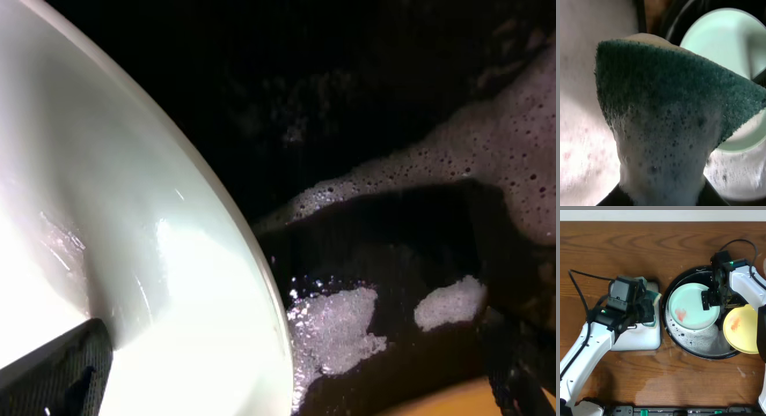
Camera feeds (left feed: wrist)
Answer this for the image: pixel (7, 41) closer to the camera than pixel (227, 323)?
Yes
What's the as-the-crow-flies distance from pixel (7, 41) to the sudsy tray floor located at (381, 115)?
7.1 cm
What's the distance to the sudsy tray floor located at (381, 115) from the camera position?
7.6 cm
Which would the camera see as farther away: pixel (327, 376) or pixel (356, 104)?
Pixel (327, 376)
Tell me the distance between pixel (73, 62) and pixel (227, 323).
6.5 cm
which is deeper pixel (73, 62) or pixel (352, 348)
Pixel (352, 348)
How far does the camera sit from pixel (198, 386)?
10.4 cm
